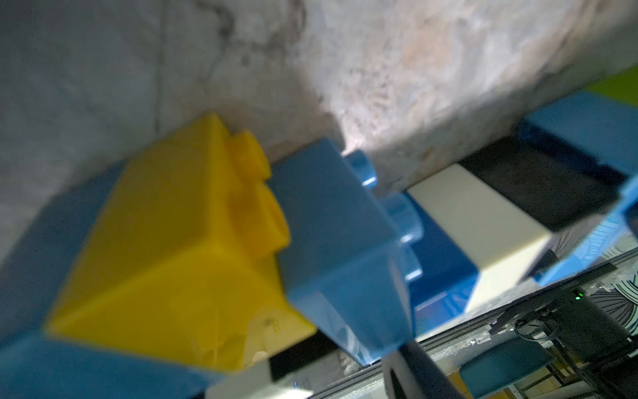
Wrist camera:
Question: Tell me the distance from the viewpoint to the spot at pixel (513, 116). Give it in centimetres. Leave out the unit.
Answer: 7.2

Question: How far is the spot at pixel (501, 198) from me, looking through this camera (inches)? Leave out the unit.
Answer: 2.7

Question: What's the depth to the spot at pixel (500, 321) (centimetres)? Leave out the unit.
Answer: 29.1

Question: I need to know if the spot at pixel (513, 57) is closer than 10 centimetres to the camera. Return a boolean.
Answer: true

